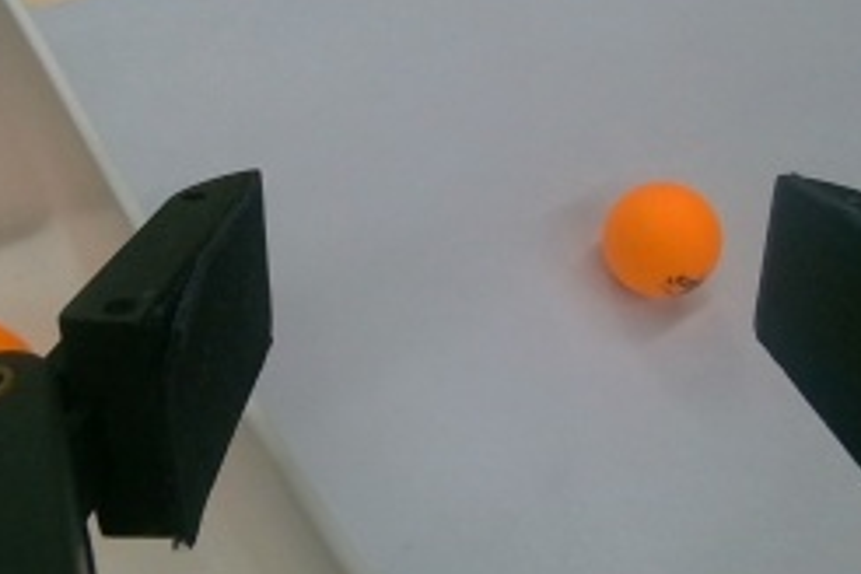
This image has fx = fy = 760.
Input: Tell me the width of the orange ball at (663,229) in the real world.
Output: Approximately 39 millimeters.
